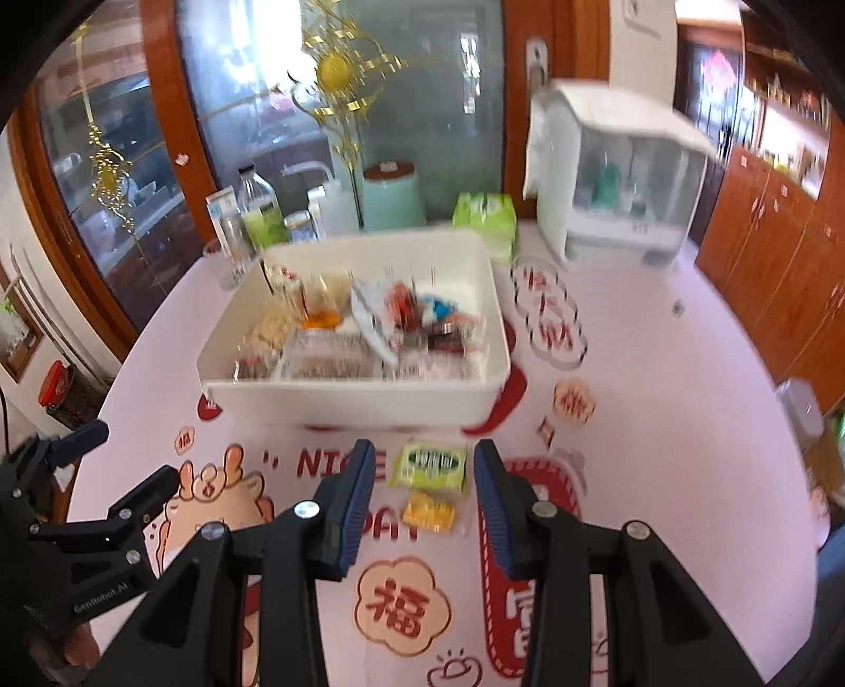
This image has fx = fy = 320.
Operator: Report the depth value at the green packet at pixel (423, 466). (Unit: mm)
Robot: Approx. 273 mm.
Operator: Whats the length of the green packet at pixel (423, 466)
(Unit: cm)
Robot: Approx. 6 cm.
